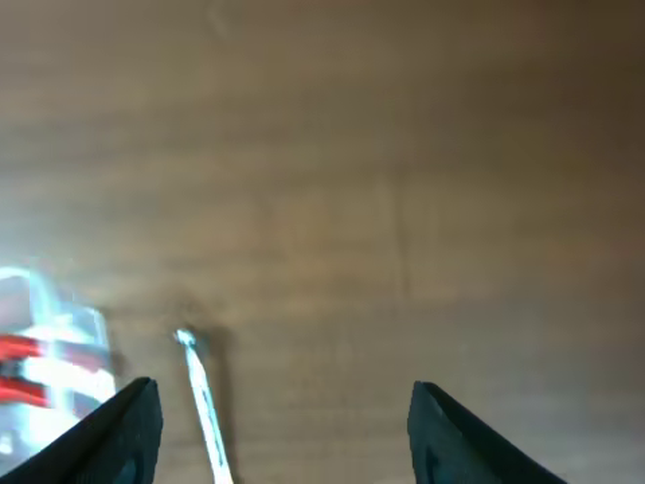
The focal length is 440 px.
When the point at [253, 82] and the point at [218, 289] are compared by distance to the camera, the closer is the point at [218, 289].
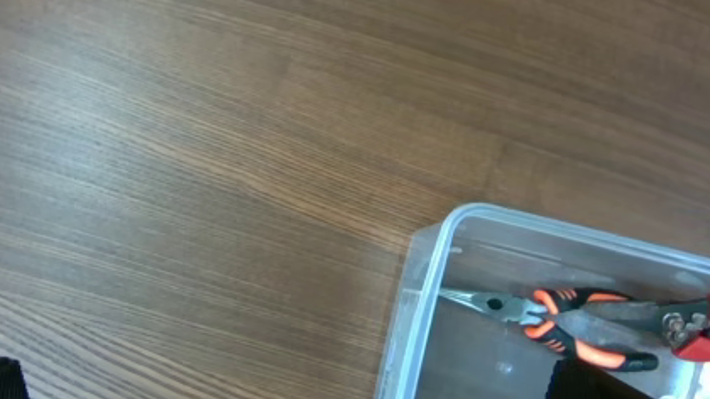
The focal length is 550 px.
When the point at [225, 384] and the point at [589, 134] are compared by distance to the camera, the closer is the point at [225, 384].
